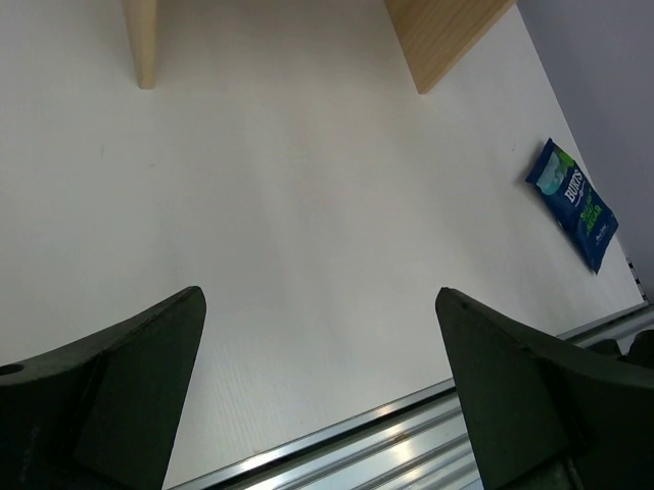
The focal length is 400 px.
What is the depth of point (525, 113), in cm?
69.0
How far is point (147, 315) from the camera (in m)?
0.111
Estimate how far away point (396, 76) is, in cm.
58.7
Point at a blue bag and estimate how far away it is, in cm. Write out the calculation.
Pixel: (568, 194)
Endpoints: (540, 156), (606, 247)
Apparent span = sqrt((606 - 540)**2 + (247 - 156)**2) = 112 px
True span ~ 18.6 cm
Distance from the camera = focal length * true span / apparent span = 400 * 18.6 / 112 = 66.4 cm
